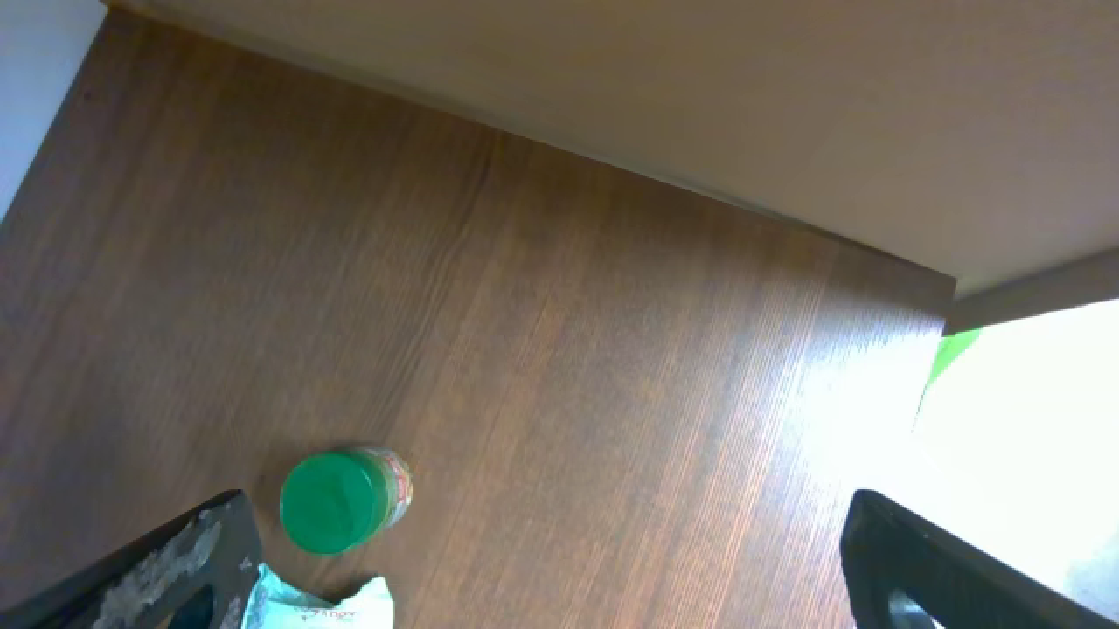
What's the green jar at x=347, y=488's width? Tell me briefly.
=> To fit around the green jar at x=347, y=488, the fingers should spread 2.5 in.
Need the green jar at x=347, y=488's length. Tell me briefly.
=> Tip to tip, the green jar at x=347, y=488 measures about 3.6 in.
How far is the green jar at x=347, y=488 from me, looking through this camera? Tell me briefly.
=> From where the picture was taken, the green jar at x=347, y=488 is about 14.7 in away.
